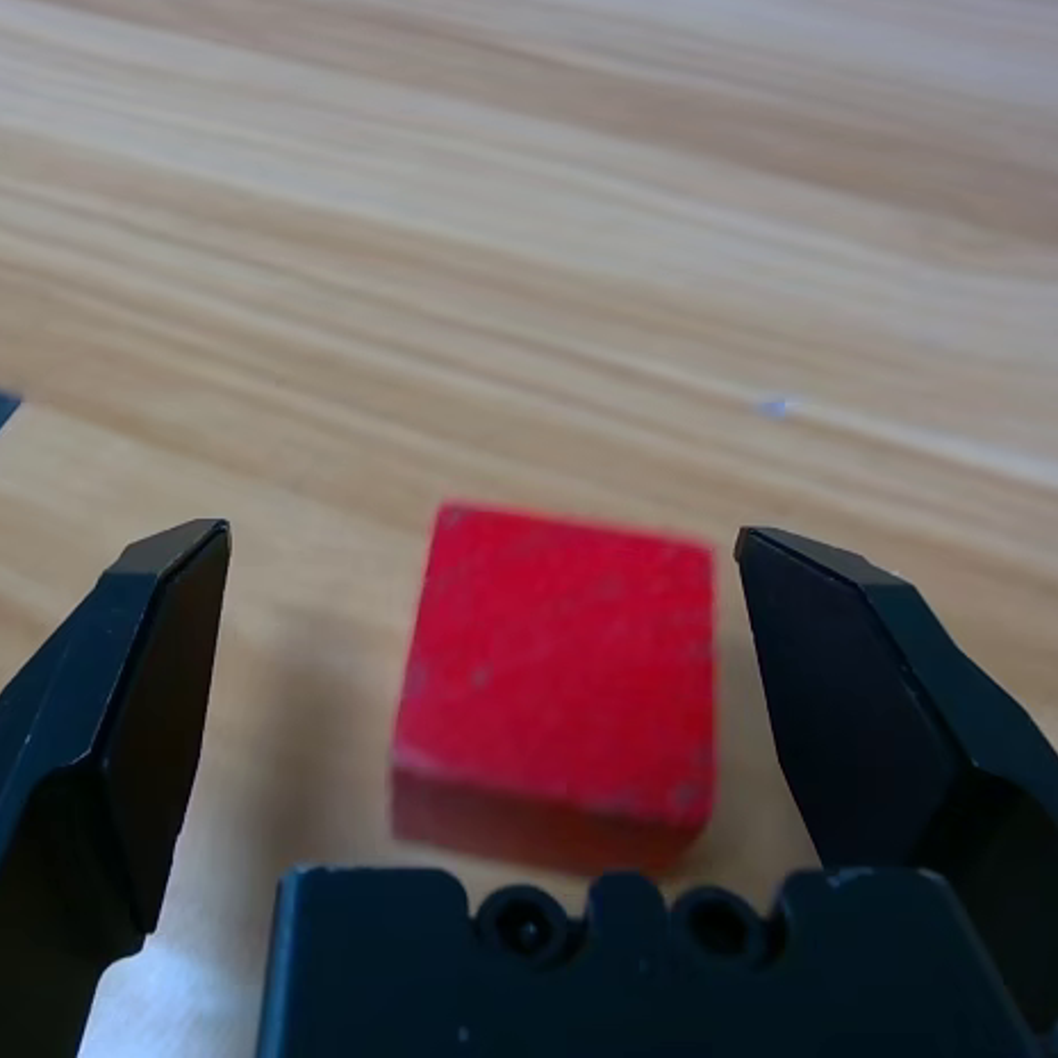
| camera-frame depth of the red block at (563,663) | 12 cm |
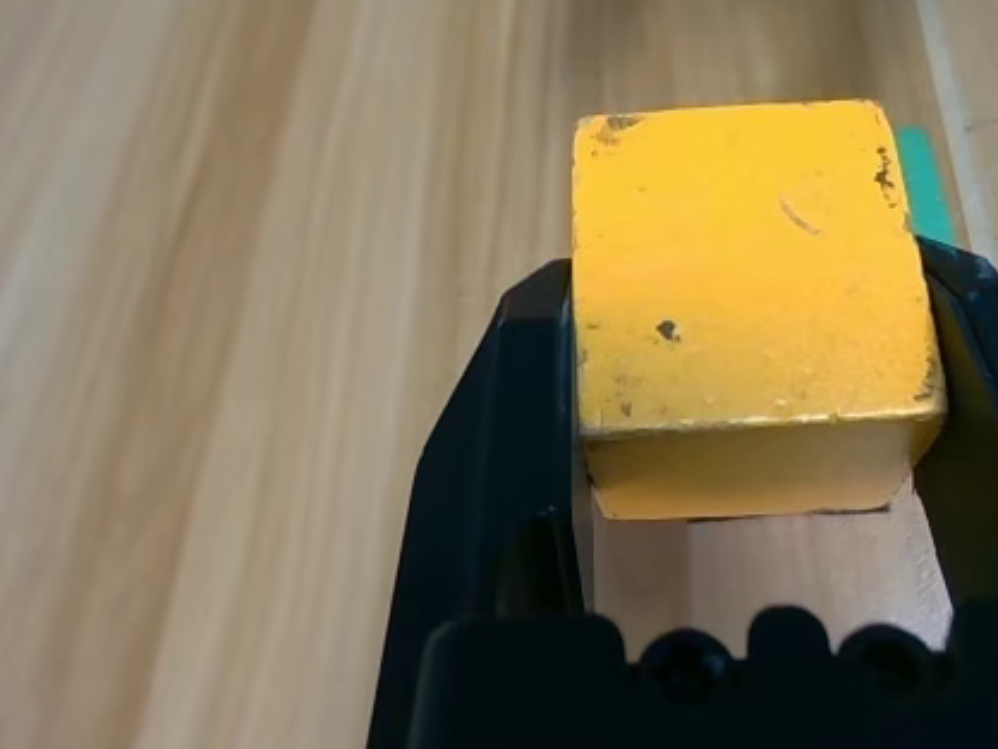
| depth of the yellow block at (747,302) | 11 cm |
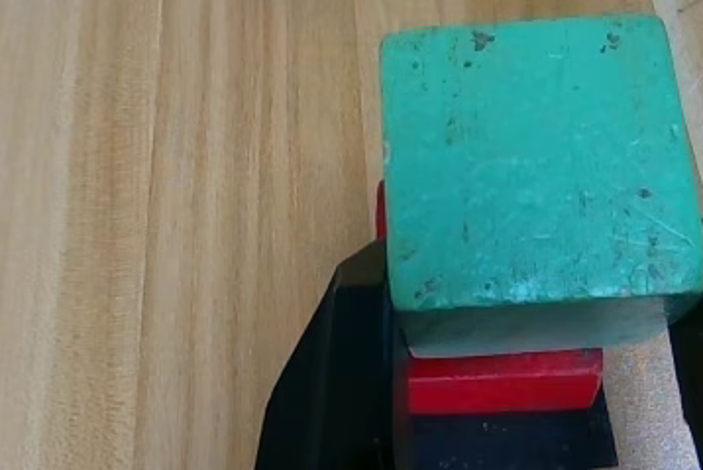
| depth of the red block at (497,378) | 14 cm |
